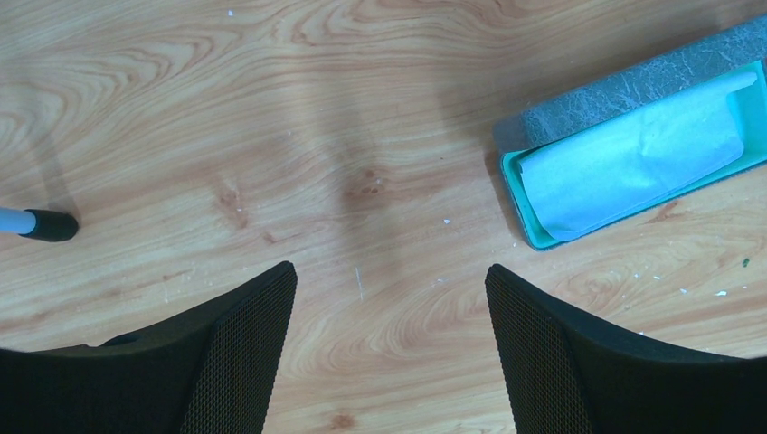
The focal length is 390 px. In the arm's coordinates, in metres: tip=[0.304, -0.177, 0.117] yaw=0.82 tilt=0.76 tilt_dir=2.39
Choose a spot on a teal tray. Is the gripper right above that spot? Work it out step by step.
Teal tray: at (746, 101)
Where the gripper would land: (390, 230)
Offset right in the picture ~ 0.215 m
Offset up in the picture ~ 0.085 m
Picture right, in the arm's axes = (cos(yaw), sin(yaw)) = (cos(0.82), sin(0.82)) = (0.682, 0.731)
Picture up, in the arm's axes = (-sin(yaw), cos(yaw)) = (-0.731, 0.682)
Move = offset right * picture right + offset up * picture up = 0.215 * (0.682, 0.731) + 0.085 * (-0.731, 0.682) = (0.084, 0.215) m
New position = tip + move = (0.304, -0.177) + (0.084, 0.215) = (0.388, 0.038) m
Length of the move = sqrt(0.084**2 + 0.215**2) = 0.231 m
Lined up (within 0.02 m)? 0.231 >= 0.02, so no
